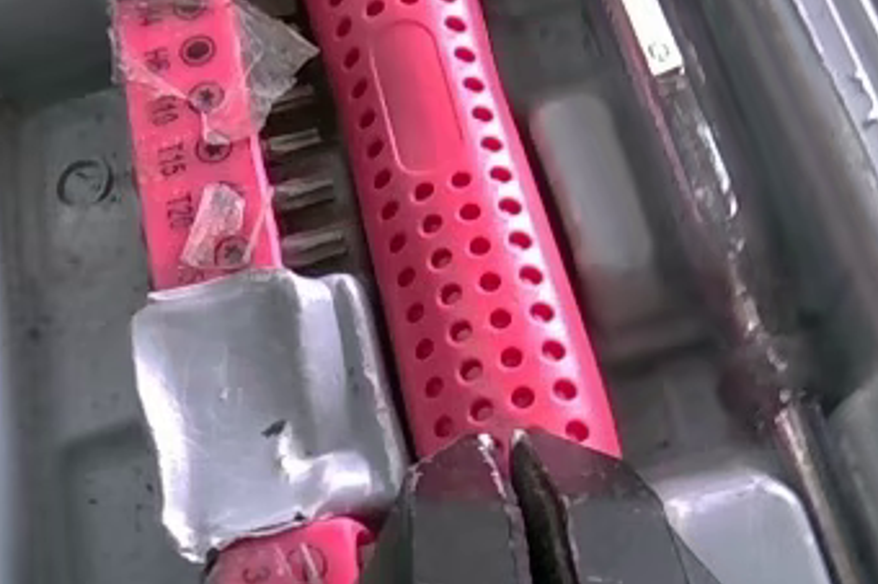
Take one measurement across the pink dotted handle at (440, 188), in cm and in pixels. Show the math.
Actual size ≈ 1.9 cm
Edges: (363, 208), (528, 166)
Apparent size = √((528 - 363)² + (208 - 166)²) = 170 px
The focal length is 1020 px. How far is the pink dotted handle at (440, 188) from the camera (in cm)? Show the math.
Distance = focal length × actual size / apparent size = 1020 × 1.9 / 170 = 11.4 cm
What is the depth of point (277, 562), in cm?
10.2
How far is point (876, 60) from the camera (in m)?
0.107
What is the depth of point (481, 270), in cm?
11.0
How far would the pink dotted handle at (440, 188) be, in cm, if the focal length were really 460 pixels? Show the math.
Distance = focal length × actual size / apparent size = 460 × 1.9 / 170 = 5.1 cm
